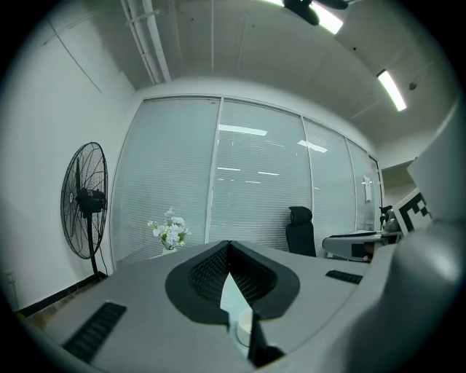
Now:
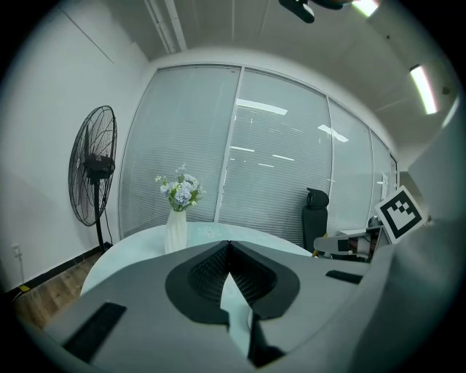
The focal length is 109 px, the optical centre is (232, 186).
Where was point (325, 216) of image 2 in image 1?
[310, 228]
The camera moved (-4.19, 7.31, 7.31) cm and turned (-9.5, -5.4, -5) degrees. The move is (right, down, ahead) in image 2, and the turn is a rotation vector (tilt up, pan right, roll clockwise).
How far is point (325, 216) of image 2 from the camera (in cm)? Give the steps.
In image 1: (310, 228)
Lens distortion: too large to triangulate
Depth by eye ≈ 87.0 cm
